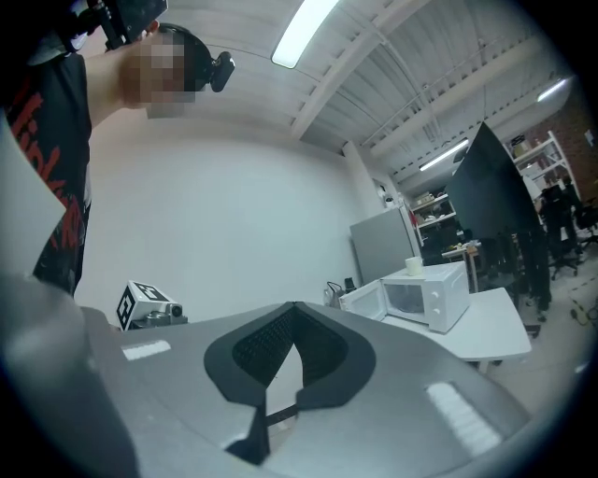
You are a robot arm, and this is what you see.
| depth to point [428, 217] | 2610 mm. |
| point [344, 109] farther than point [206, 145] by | 415 mm. |
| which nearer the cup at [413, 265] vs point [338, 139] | The cup at [413, 265]. |
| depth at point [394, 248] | 1036 mm. |
